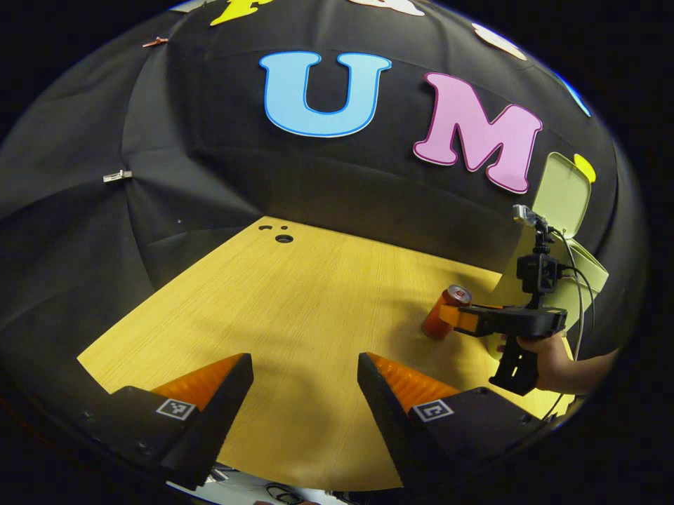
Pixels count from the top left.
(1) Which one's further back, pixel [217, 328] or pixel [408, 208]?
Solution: pixel [408, 208]
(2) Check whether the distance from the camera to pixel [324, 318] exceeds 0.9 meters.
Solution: no
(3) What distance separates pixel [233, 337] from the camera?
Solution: 0.314 meters
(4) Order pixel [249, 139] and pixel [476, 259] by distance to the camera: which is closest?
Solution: pixel [249, 139]
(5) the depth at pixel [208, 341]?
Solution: 0.290 meters
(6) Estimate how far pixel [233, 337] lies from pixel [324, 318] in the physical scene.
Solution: 0.169 meters
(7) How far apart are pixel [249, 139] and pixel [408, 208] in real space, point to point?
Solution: 0.497 meters
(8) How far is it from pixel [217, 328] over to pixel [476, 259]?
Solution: 0.732 meters
